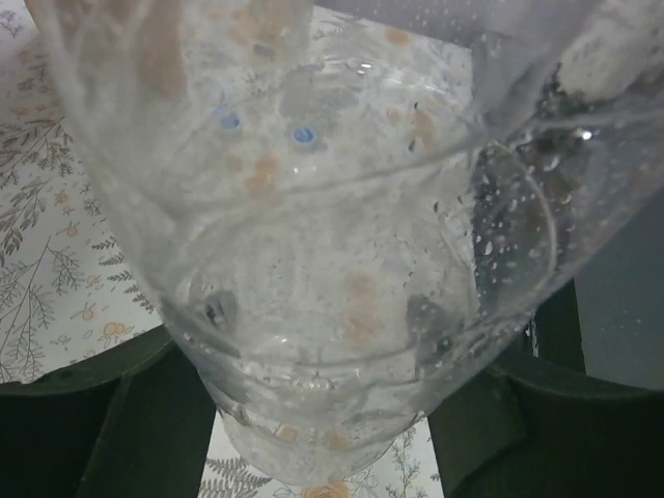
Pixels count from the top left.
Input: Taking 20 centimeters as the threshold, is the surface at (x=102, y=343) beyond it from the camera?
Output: yes
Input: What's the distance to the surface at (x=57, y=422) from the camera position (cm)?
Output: 5.5 centimeters
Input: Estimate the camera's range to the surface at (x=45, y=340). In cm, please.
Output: 33.7 centimeters
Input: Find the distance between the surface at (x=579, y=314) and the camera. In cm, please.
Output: 43.5 centimeters
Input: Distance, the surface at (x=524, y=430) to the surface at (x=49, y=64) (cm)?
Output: 59.9 centimeters
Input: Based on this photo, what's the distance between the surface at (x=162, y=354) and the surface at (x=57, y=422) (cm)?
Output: 3.5 centimeters
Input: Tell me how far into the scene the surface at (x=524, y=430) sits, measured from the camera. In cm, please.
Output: 6.8 centimeters
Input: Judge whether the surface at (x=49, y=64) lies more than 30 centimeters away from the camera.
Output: yes
